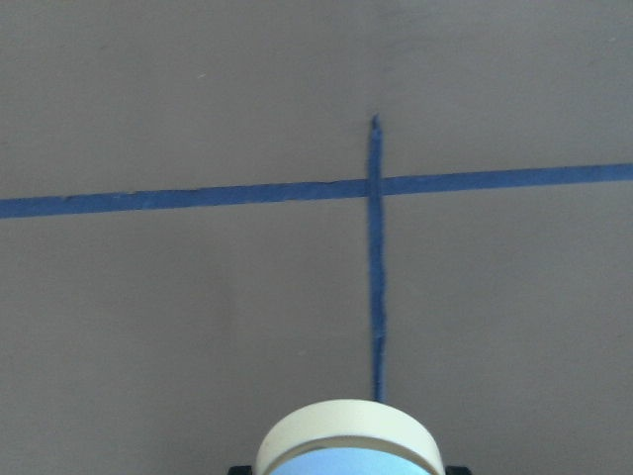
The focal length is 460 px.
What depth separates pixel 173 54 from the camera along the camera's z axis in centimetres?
26.1

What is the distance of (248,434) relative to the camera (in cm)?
27.8

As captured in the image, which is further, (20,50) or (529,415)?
(529,415)

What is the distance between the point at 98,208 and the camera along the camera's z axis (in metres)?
0.264

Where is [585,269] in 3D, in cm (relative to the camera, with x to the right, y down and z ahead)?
(16.8, 1.8, 28.7)

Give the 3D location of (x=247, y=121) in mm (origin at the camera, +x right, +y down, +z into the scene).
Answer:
(-40, -69, 266)

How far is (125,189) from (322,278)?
0.411 ft

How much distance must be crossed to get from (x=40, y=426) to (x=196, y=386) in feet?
0.306

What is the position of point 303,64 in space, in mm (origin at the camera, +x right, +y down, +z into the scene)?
(-8, -102, 266)

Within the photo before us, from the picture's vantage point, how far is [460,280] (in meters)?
0.280

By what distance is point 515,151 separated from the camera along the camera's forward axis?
0.277m

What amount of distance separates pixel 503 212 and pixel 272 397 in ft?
0.588

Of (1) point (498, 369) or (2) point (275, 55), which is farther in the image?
(1) point (498, 369)

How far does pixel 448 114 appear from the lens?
273mm

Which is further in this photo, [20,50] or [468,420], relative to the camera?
[468,420]

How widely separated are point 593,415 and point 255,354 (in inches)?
8.74

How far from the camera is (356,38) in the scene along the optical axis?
0.879ft

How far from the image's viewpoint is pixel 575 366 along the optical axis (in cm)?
29.3

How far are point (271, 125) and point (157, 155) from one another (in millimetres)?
67

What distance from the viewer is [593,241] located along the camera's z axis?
28.7 centimetres

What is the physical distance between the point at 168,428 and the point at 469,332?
0.627 ft
